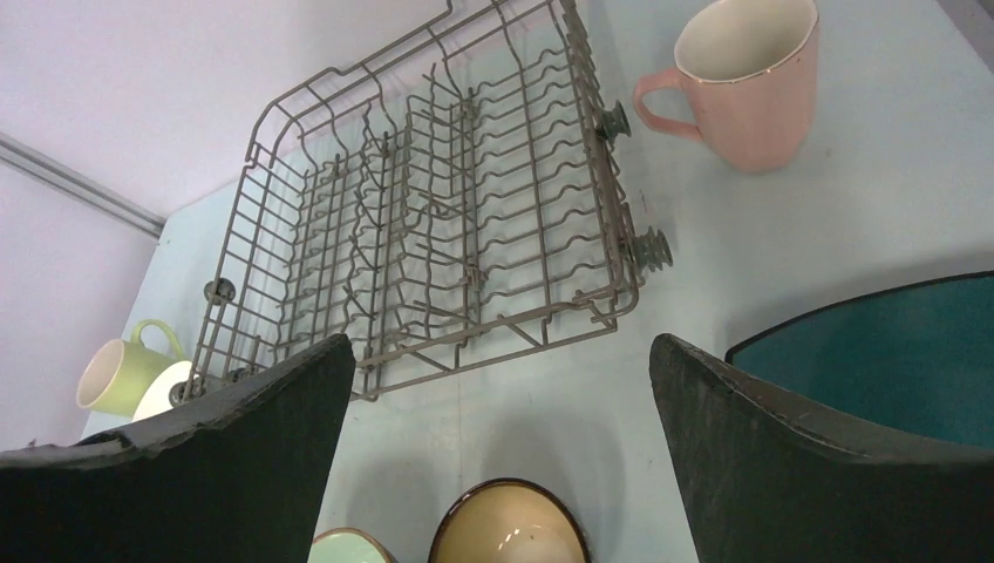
> Scanning the gripper right-to-left across the camera view, does it line up with the pink mug after or before crossing where it is now?
Before.
> Which way should the pink mug be pushed to move it toward the middle of the photo, left or right?
Left.
